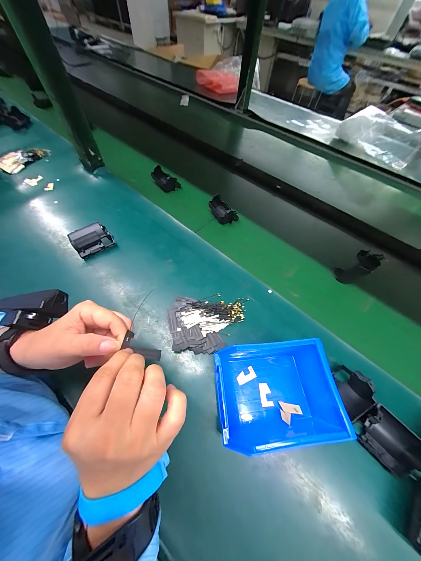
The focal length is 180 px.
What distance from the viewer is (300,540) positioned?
0.699ft

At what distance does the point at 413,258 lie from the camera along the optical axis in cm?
44.0

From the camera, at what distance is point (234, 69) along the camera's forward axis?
1.262m

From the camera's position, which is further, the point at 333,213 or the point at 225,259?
the point at 333,213

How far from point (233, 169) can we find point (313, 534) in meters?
0.759

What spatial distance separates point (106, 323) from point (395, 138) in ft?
3.601

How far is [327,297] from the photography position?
0.376m

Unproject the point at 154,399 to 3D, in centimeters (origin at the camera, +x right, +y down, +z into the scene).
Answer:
(-4.0, 8.7, 13.4)

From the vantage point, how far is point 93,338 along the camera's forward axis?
6.92 inches

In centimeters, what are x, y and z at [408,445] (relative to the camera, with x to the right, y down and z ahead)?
(25.9, 21.6, 24.2)

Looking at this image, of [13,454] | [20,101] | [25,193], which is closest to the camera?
[13,454]

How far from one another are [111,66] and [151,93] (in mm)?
287

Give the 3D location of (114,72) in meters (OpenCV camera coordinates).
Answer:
(-0.499, -1.084, 0.963)

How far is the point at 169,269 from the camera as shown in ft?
1.233

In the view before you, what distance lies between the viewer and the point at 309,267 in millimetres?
404

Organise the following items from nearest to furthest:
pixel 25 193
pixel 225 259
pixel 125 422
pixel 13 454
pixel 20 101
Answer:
1. pixel 125 422
2. pixel 13 454
3. pixel 225 259
4. pixel 25 193
5. pixel 20 101

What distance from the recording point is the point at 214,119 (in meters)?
0.880

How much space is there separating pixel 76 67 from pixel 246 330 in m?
1.598

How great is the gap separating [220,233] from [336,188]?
44.4 centimetres

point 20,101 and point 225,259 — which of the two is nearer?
point 225,259

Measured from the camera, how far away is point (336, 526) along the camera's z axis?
218 mm

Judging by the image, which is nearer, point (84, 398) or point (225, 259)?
point (84, 398)

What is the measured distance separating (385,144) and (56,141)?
115.3 cm
